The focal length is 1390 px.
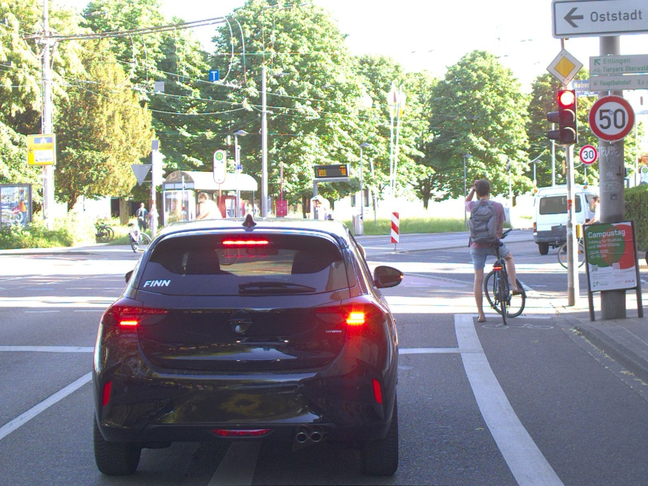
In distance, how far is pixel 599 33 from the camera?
58.1ft

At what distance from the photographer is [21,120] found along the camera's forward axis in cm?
6348

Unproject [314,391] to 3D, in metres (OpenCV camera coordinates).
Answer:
(-0.05, 0.76, 7.16)

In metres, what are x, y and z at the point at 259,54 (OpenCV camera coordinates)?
(-3.45, -10.08, 74.61)

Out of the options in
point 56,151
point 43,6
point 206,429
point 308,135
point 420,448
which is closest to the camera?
point 206,429

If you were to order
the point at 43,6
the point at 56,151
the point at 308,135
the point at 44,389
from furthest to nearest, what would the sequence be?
the point at 308,135 > the point at 43,6 > the point at 56,151 > the point at 44,389

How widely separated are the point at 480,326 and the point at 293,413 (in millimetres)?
10624

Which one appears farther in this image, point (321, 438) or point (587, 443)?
point (587, 443)

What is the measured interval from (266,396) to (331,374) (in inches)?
14.2

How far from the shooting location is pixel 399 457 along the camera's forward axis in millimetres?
7572

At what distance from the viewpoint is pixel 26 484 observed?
7.58 meters

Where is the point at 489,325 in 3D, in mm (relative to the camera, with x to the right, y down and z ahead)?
(2116, 1052, 17700)

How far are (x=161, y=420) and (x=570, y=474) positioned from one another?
2.42 metres

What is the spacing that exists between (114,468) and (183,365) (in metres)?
0.79

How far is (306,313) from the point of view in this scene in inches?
287

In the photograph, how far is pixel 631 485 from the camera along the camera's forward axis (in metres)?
7.67

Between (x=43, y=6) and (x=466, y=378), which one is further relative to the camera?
(x=43, y=6)

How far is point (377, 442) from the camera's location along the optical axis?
7.38 metres

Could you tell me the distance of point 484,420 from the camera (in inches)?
390

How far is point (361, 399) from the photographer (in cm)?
725

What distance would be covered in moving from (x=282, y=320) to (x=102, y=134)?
2286 inches

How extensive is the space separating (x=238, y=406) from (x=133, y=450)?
0.73 m

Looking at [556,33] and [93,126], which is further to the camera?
[93,126]
